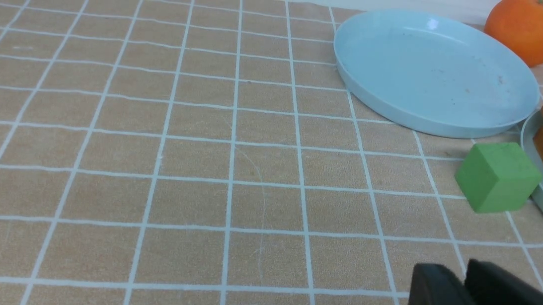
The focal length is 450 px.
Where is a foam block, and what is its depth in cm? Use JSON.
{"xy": [496, 176], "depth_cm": 28.7}
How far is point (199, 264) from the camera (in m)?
0.25
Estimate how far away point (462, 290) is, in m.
0.10
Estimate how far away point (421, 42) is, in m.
0.45
